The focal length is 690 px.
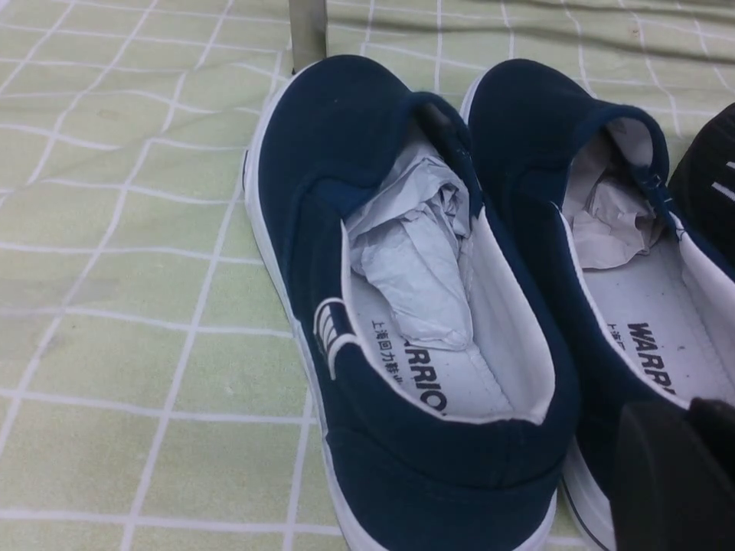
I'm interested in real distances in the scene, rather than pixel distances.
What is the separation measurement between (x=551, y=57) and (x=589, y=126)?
0.768 ft

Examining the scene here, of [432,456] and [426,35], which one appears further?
[426,35]

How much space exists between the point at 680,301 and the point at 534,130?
0.09m

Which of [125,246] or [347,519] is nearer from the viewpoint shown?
[347,519]

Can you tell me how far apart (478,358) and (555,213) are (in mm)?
58

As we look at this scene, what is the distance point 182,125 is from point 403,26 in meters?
0.18

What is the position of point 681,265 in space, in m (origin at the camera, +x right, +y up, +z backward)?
(0.120, 0.004, -0.259)

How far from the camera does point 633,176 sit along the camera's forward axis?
261 mm

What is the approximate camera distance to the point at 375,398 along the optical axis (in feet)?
0.57

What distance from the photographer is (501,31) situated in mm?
475

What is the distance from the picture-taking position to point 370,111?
0.26m

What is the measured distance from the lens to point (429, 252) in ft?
0.82

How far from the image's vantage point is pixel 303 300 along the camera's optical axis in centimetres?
23.0

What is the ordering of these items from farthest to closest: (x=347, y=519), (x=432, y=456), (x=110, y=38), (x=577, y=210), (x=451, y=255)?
(x=110, y=38)
(x=577, y=210)
(x=451, y=255)
(x=347, y=519)
(x=432, y=456)

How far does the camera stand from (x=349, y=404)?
183mm

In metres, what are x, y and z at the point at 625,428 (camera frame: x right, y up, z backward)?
(0.042, -0.025, -0.111)

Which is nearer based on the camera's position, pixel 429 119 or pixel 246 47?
pixel 429 119

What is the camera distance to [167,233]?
0.31 meters

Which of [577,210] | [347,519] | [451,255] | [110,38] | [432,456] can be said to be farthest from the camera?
[110,38]

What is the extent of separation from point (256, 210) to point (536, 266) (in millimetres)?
137

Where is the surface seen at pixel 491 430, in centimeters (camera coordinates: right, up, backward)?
(2.8, -3.6, -15.6)

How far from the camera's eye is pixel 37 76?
0.40 m

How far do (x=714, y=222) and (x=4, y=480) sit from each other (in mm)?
284
